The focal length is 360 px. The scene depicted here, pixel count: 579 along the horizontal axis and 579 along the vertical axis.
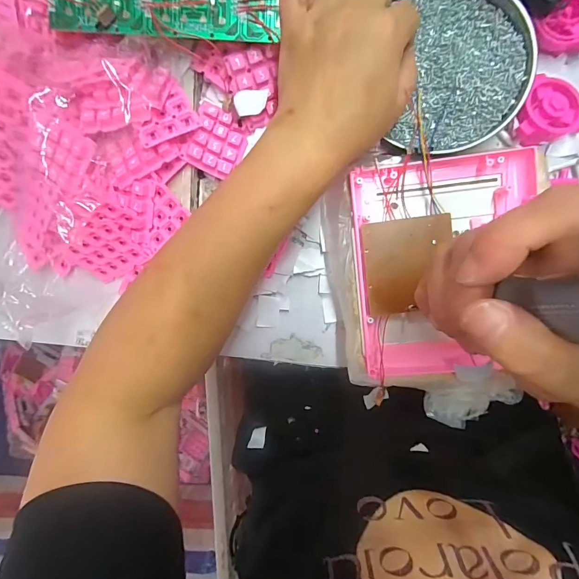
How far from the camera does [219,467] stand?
0.631m

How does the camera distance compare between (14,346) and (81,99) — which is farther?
(14,346)

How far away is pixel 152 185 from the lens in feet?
0.988

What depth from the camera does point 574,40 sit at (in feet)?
0.911

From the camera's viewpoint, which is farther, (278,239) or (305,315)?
(305,315)

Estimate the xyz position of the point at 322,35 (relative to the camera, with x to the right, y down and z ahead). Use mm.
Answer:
(20, -156, 217)

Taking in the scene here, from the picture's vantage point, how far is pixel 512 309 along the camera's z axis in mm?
131

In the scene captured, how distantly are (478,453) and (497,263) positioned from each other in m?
0.323

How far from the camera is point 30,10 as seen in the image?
28.2 centimetres

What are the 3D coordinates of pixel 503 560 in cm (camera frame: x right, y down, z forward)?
(11.6, 14.7, 20.3)

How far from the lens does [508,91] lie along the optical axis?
278 millimetres

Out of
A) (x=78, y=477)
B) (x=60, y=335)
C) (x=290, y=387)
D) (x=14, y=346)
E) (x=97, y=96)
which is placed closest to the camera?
(x=78, y=477)

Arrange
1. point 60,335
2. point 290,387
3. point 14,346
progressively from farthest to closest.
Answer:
point 14,346 → point 290,387 → point 60,335

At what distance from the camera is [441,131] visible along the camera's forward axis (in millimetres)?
294

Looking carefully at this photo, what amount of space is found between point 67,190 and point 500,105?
0.355 meters

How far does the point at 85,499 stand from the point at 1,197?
0.908 ft

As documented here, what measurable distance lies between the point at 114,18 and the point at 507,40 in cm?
30.4

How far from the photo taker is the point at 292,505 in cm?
40.1

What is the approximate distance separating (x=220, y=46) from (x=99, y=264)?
21.4cm

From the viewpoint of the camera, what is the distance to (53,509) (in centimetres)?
19.1

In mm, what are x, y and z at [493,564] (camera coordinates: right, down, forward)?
(110, 148, 201)

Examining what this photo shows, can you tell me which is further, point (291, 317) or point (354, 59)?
point (291, 317)

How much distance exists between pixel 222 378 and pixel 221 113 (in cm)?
48.9
